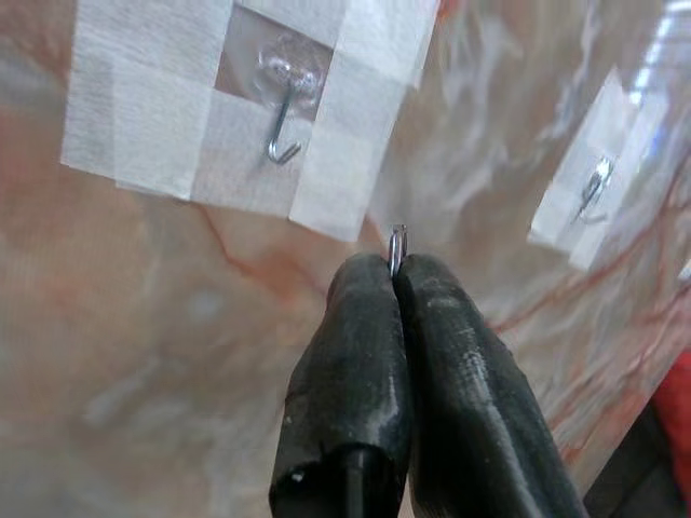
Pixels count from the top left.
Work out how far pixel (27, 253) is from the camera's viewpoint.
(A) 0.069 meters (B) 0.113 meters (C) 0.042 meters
B
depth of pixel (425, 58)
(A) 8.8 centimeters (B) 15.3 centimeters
B
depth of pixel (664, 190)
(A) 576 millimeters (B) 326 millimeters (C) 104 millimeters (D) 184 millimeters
B
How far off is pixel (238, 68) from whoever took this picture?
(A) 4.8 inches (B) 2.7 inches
A
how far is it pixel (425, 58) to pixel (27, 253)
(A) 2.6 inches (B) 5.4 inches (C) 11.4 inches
B
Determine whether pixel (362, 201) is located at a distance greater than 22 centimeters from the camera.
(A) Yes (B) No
B
